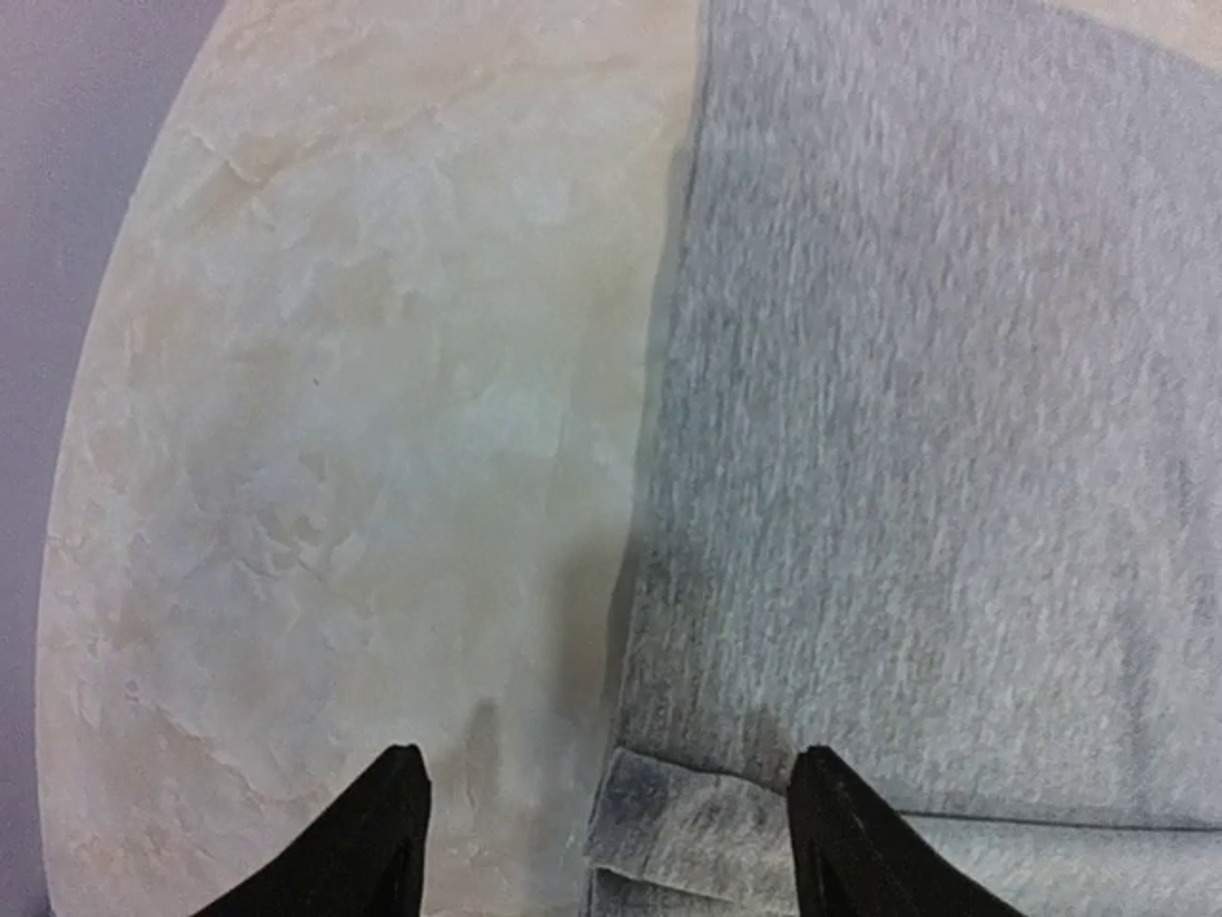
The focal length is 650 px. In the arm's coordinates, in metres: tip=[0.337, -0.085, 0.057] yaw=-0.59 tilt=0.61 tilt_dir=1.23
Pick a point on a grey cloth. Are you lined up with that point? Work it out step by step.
Grey cloth: at (930, 558)
Spot straight below the gripper: (647, 706)
Offset right in the image ≈ 0.067 m
Offset up in the image ≈ 0.034 m
Image right, in the arm's axes = (cos(yaw), sin(yaw)) = (cos(-0.59), sin(-0.59)) = (0.831, -0.556)
Image up, in the arm's axes = (-sin(yaw), cos(yaw)) = (0.556, 0.831)
Move = offset right × image right + offset up × image up = 0.067 × (0.831, -0.556) + 0.034 × (0.556, 0.831) = (0.075, -0.009) m
Target = tip + move = (0.337, -0.085) + (0.075, -0.009) = (0.412, -0.094) m
Distance to move = √(0.075² + (-0.009)²) = 0.076 m
Lined up (within 0.02 m)? 0.076 ≥ 0.02, so no
